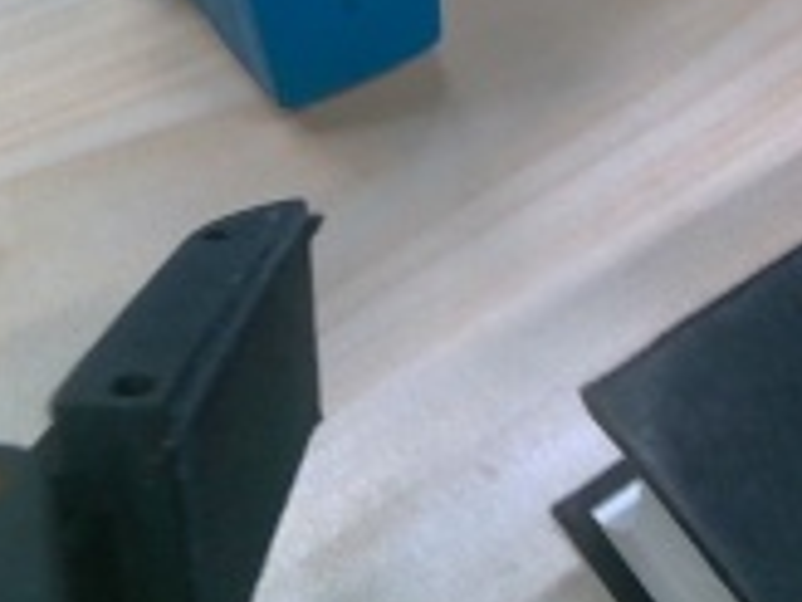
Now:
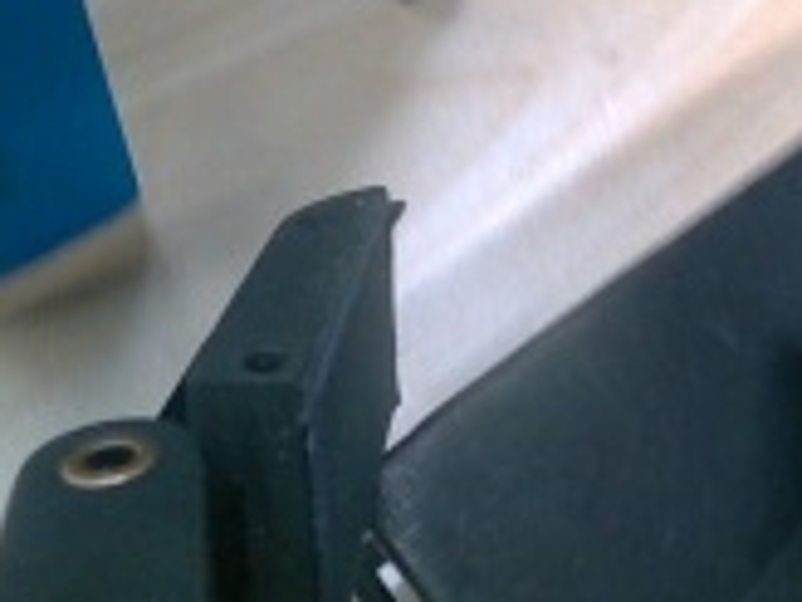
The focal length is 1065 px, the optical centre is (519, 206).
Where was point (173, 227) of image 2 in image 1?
[461, 74]
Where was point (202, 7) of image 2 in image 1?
out of view
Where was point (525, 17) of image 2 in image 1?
out of view
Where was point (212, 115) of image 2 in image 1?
out of view
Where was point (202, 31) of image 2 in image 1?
out of view
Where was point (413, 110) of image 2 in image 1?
out of view
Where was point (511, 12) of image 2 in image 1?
out of view
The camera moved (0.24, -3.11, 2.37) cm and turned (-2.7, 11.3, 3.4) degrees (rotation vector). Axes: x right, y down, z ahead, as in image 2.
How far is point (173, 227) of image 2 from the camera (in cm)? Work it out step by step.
In image 1: (461, 74)
Lens distortion: small
Corrected for the turn = (461, 74) rotated by (2.7, -11.3, -3.4) degrees = (234, 28)
Parallax in y = 28 - 227 = -199 px
Pixels from centre = 28 - 206 = -178 px
Depth = (focal length * move down - pixels from centre * move ahead) / parallax = (1065 * (-3.11) - (-178) * 2.37) / (-199) = (-3312.15 - (-421.86)) / (-199) = -2890.29 / (-199) = 14.5 cm
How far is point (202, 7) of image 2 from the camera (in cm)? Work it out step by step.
In image 1: out of view, so can't triangulate
Estimated depth ~ 16.3 cm
